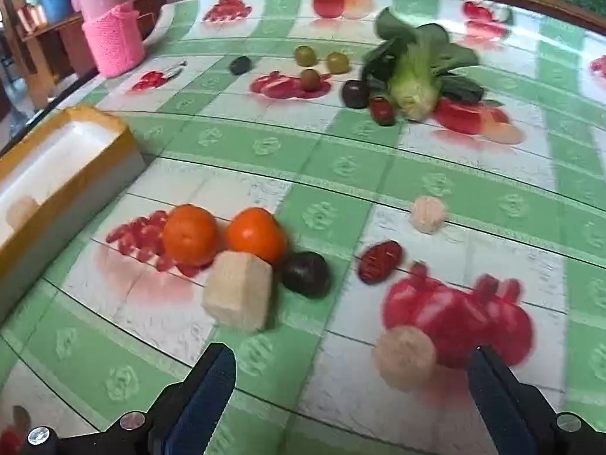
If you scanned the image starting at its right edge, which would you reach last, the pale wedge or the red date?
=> The pale wedge.
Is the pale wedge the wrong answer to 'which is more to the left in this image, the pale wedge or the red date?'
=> No.
